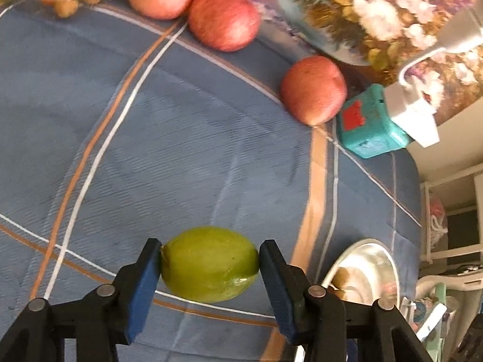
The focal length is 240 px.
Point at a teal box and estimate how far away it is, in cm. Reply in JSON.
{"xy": [367, 131], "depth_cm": 25.8}
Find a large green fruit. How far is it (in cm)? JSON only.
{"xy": [209, 264], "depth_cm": 10.1}
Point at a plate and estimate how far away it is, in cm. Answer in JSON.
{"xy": [373, 278], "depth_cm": 26.0}
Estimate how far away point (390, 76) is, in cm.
25.0
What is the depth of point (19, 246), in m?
0.13
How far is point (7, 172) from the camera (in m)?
0.13
